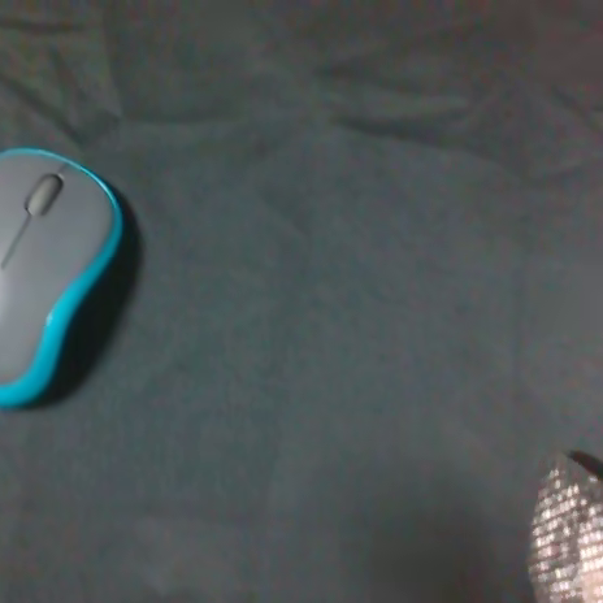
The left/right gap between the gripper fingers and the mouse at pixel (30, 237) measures 3 in to the left.
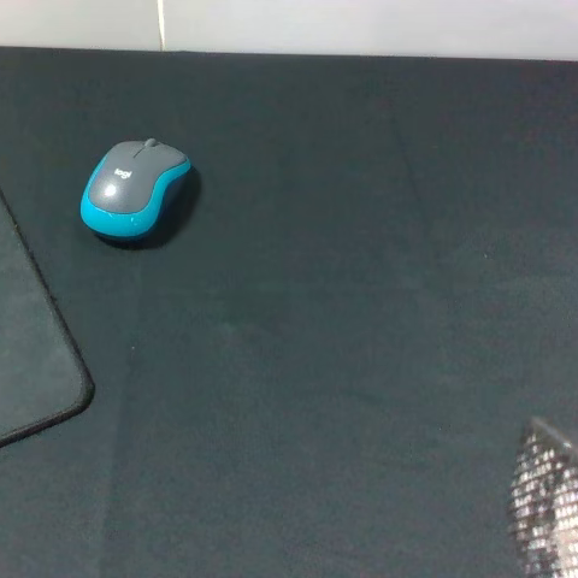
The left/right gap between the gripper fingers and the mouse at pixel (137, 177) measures 2 in to the left.
